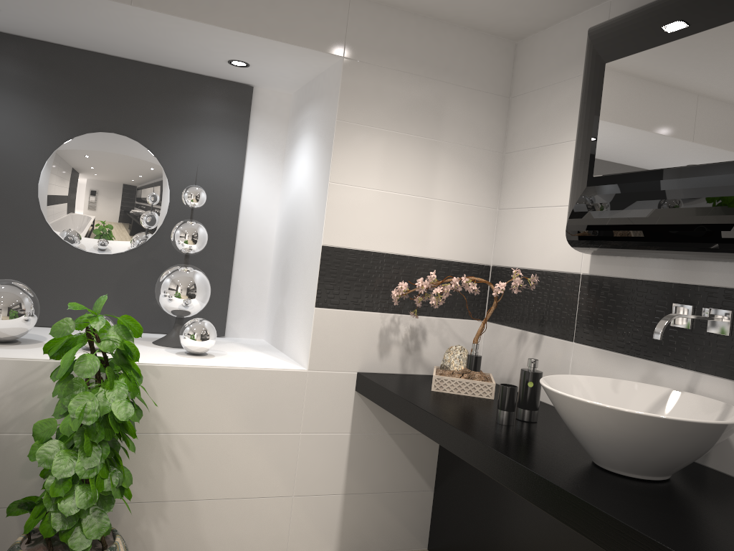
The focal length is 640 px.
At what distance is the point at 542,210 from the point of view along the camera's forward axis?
9.34ft

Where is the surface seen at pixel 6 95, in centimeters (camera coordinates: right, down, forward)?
(-173, -76, 305)

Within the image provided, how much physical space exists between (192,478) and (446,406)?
3.65ft

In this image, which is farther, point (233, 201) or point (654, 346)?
point (233, 201)

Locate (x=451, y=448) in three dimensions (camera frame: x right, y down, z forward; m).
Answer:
(0.28, 0.64, 2.11)

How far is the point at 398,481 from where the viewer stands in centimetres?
301

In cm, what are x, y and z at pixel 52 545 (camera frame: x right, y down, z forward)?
(-107, 99, 217)

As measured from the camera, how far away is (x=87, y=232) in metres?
3.18

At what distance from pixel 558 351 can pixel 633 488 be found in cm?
101

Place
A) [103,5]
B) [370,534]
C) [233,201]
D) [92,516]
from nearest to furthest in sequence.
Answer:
[92,516] < [103,5] < [370,534] < [233,201]

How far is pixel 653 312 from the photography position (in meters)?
2.22

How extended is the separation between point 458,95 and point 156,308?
189 centimetres

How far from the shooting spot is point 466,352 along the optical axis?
281cm

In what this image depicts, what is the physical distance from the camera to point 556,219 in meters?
2.75

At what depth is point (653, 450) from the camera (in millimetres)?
1652

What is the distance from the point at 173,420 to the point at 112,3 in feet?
5.50

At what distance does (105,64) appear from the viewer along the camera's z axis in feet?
10.5

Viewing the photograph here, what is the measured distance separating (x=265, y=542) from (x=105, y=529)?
82cm

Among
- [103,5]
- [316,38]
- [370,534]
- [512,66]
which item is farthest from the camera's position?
[512,66]

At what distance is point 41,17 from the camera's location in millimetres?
2756

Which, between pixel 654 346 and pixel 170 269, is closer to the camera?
pixel 654 346

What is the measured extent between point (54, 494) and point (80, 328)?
59 centimetres

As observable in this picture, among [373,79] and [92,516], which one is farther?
[373,79]
